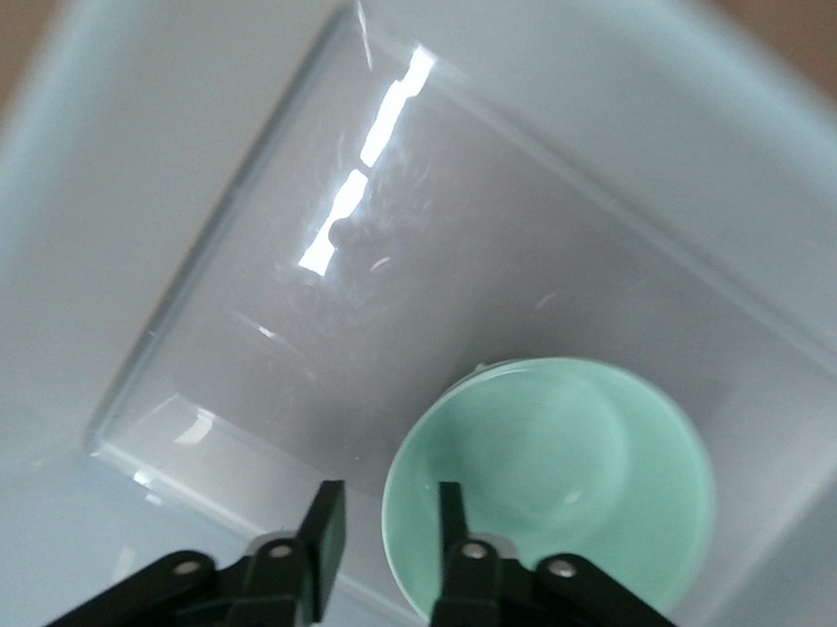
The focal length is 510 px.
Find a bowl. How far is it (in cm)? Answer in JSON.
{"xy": [576, 485], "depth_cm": 22.8}
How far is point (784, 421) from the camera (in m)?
0.231
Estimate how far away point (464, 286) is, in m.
0.215
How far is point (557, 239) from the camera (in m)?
0.212
